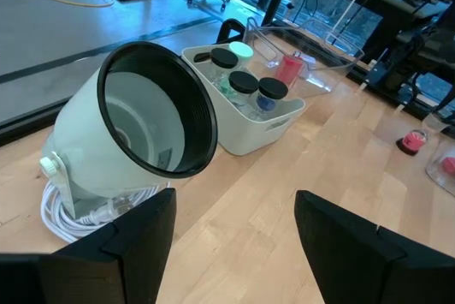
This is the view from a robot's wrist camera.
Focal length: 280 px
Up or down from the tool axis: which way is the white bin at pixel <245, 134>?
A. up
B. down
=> B. down
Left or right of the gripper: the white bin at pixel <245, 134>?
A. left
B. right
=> B. right
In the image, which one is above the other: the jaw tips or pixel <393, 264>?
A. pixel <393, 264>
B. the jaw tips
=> B. the jaw tips
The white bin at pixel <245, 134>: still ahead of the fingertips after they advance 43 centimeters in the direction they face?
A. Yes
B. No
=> B. No
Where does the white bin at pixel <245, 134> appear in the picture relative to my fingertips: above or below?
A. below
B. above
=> B. above
